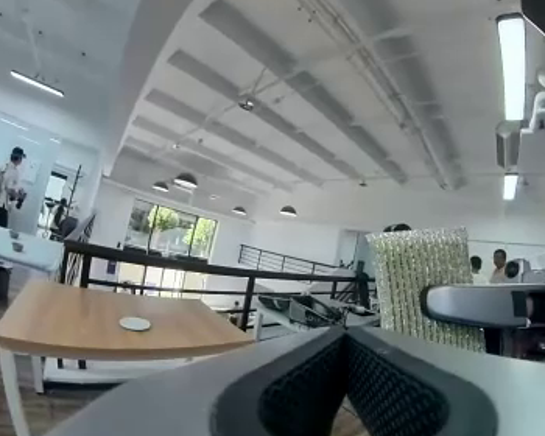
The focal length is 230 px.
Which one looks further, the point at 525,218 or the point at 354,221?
the point at 354,221

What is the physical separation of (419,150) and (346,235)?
13.100 feet

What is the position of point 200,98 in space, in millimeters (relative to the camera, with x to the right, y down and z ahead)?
(-1560, -2368, 4620)

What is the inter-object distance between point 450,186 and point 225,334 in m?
5.368

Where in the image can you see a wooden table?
(67,327)

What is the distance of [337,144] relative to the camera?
16.442ft

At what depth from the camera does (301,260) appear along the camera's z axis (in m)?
7.588

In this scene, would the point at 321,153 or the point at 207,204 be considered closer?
the point at 321,153

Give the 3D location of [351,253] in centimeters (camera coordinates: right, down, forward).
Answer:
(233.3, 108.5, 679.1)

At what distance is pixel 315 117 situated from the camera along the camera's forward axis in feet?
13.807

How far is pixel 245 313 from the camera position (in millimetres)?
2303

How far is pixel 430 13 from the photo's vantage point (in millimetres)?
1356

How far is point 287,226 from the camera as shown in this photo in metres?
8.239

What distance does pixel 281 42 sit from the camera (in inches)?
100.24

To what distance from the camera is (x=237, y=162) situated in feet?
23.933

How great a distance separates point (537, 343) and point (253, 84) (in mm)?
4399

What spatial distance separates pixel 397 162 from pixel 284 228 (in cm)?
461.4

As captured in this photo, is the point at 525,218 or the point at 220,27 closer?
the point at 220,27
